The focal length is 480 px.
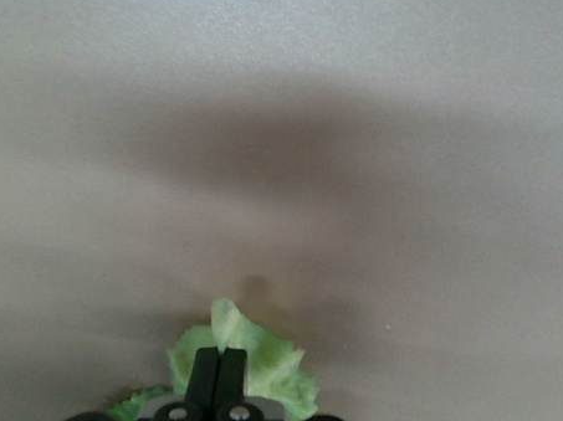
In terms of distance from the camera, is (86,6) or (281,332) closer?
(86,6)

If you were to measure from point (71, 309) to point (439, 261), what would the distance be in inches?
5.66

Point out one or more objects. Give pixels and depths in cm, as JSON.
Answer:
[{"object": "green lettuce leaf", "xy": [272, 370], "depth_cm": 17.3}]

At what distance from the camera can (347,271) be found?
18.3cm

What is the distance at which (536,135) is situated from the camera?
169mm

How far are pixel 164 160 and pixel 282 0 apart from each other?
0.067 m

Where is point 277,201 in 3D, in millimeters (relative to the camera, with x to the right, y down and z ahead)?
(-2, -3, 175)

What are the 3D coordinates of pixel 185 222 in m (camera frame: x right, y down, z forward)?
(-0.036, 0.005, 0.177)

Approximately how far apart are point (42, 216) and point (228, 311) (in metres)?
0.078

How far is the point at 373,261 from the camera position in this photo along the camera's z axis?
182 mm

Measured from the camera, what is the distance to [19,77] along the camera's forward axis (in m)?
0.160

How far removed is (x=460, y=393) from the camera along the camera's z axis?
200 millimetres

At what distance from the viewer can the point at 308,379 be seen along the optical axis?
19.0 centimetres

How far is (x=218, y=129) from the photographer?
166mm

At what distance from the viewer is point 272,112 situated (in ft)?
0.541

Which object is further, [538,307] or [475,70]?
[538,307]

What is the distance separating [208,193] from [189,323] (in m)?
0.054

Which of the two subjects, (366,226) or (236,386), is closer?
(236,386)
